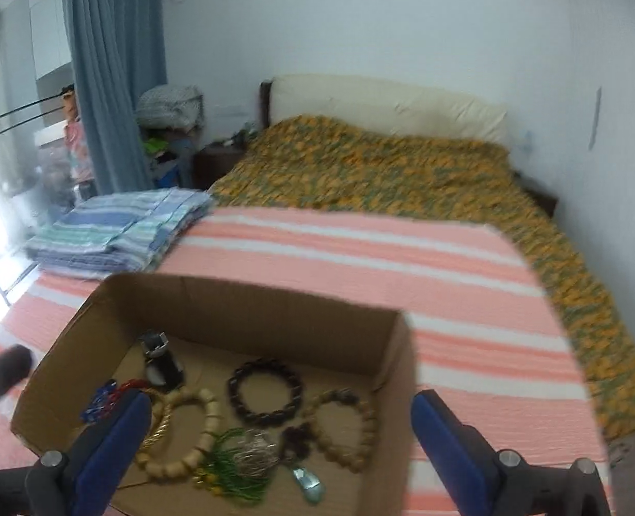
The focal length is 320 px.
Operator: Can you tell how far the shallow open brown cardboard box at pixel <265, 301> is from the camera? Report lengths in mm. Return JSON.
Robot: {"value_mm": 258}
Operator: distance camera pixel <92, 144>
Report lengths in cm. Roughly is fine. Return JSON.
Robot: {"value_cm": 129}
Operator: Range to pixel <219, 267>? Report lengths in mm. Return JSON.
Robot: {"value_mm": 439}
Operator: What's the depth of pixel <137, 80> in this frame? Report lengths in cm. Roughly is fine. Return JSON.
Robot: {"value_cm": 172}
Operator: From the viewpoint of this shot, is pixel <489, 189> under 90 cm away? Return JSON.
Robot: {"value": false}
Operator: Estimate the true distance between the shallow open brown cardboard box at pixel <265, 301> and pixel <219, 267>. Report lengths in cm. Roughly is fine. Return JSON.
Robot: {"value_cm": 21}
